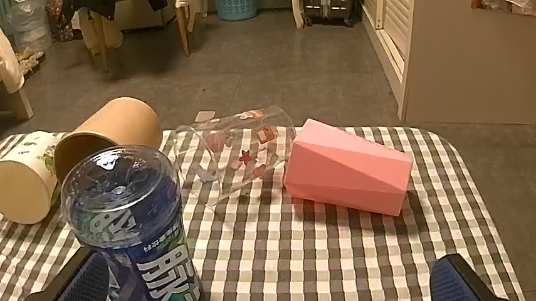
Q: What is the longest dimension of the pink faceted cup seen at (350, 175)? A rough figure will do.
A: 10 centimetres
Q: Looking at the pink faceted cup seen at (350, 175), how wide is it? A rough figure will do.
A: 6 centimetres
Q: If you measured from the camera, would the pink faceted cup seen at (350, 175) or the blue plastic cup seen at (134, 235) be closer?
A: the blue plastic cup
